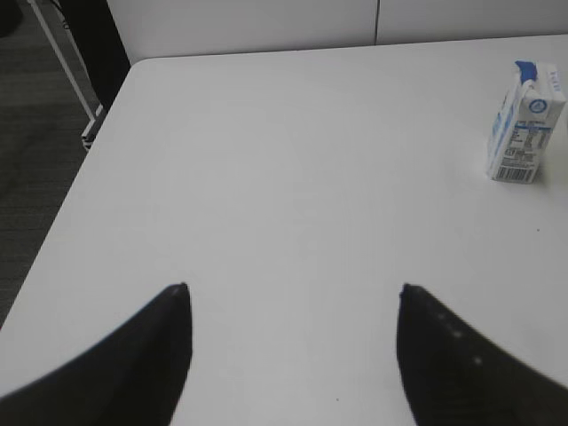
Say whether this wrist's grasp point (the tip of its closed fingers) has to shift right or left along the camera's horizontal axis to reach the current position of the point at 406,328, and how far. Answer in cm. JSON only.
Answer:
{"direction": "right", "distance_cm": 2.8}

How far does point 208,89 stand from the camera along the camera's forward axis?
0.633 metres

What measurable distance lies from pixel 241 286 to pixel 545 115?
31.9cm

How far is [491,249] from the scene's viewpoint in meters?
0.415

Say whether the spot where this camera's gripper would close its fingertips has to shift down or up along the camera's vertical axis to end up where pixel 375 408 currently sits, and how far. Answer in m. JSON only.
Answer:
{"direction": "down", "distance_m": 0.122}

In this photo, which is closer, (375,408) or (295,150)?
(375,408)

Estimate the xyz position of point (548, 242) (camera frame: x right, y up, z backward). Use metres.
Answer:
(0.247, -0.040, -0.416)

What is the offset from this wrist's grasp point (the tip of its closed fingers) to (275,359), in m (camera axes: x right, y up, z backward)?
(-0.011, -0.097, -0.237)

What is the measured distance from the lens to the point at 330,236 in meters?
0.438

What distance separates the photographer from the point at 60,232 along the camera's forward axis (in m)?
0.465

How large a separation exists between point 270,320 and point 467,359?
0.313 meters

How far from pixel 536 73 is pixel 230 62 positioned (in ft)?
1.405

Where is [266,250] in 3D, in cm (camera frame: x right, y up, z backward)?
(-2.0, -5.0, -43.1)

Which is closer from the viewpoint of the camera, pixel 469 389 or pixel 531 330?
pixel 469 389

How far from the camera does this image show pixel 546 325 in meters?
0.362

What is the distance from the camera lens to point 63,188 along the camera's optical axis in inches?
60.12

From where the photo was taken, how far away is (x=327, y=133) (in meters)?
0.548

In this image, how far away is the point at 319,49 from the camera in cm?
69.4

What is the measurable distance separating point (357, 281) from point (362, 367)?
0.260ft

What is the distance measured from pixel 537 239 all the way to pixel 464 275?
8.7 cm

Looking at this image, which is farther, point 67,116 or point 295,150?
point 67,116

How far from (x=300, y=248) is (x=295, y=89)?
278 mm

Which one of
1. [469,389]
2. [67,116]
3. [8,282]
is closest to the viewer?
[469,389]

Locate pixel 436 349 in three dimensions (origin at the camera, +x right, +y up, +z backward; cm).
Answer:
(3.1, -3.1, -9.2)

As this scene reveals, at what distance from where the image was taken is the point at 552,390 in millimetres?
71

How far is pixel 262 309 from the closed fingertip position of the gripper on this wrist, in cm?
27.6

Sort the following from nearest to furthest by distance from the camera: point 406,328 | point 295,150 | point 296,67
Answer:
point 406,328
point 295,150
point 296,67
